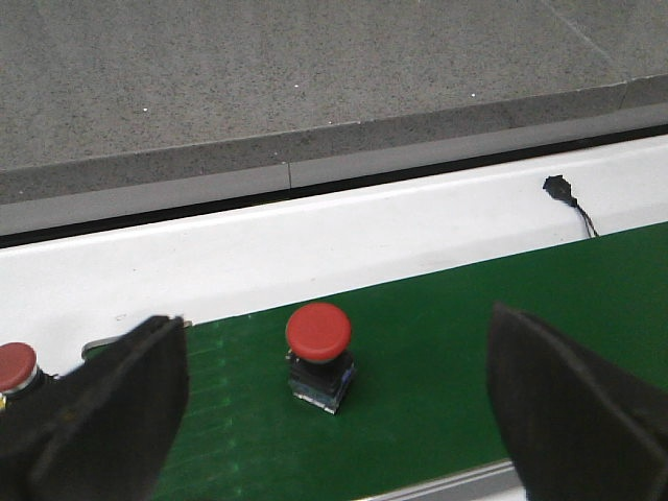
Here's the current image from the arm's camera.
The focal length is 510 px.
[INFO] pixel (57, 306) camera range: 48.3 cm.
[INFO] sensor-to-pixel (384, 308) distance: 39.6 cm.
[INFO] sensor-to-pixel (336, 118) distance: 52.3 cm.
[INFO] d(pixel (42, 216), pixel (336, 118)): 31.4 cm.
[INFO] distance camera to pixel (230, 133): 50.6 cm.
[INFO] spatial distance pixel (57, 306) to pixel (649, 443): 51.6 cm.
[INFO] est. distance pixel (384, 402) to pixel (230, 133): 29.8 cm.
[INFO] farther of pixel (649, 443) and pixel (384, 402): Pixel (384, 402).
